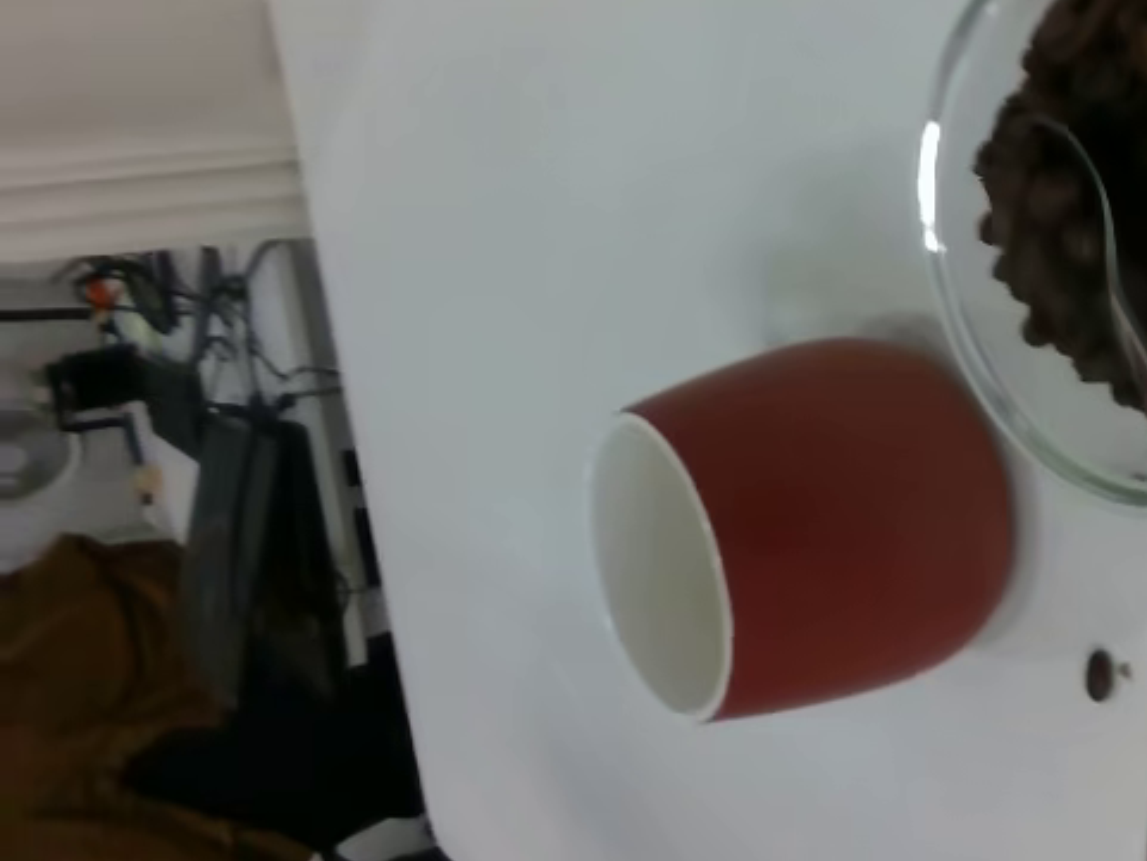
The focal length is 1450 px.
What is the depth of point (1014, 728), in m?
0.394
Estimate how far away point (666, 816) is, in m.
0.612
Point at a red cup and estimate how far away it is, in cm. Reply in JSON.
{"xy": [802, 506], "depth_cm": 33.8}
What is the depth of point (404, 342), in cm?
79.2
